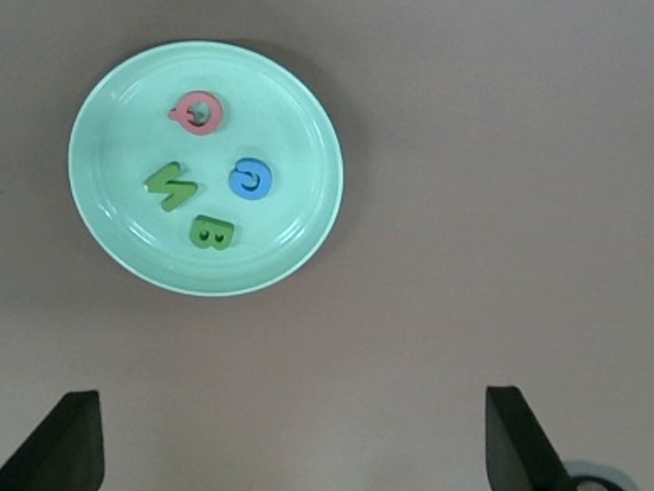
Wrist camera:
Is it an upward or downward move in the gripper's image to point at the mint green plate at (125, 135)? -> Up
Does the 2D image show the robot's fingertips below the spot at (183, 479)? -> No
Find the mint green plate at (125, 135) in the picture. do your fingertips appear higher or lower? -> Lower
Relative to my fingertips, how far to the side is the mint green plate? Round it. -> Left: 14 centimeters
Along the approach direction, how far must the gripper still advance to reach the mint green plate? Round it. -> 33 centimeters
